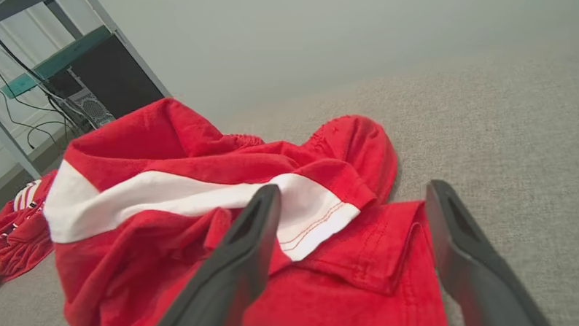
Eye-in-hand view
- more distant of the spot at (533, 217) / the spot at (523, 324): the spot at (533, 217)
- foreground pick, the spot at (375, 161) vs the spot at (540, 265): the spot at (540, 265)
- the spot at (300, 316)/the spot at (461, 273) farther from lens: the spot at (300, 316)
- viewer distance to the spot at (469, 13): 56.9 cm
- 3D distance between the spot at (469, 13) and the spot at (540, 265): 55.1 cm
